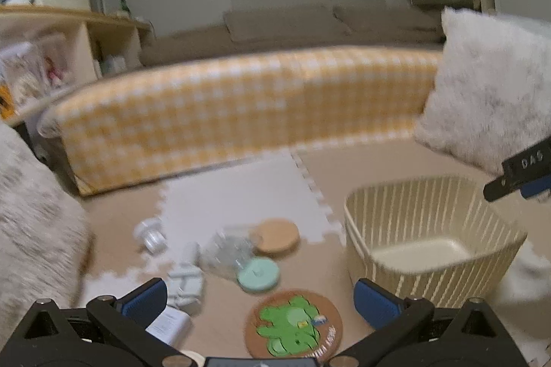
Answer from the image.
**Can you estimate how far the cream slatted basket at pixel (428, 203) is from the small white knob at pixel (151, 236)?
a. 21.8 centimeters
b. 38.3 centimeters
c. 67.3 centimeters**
b

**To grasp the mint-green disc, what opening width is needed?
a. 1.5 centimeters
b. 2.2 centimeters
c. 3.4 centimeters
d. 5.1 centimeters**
d

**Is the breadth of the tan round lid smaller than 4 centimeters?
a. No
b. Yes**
a

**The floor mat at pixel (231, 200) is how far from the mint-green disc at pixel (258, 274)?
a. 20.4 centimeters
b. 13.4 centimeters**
a

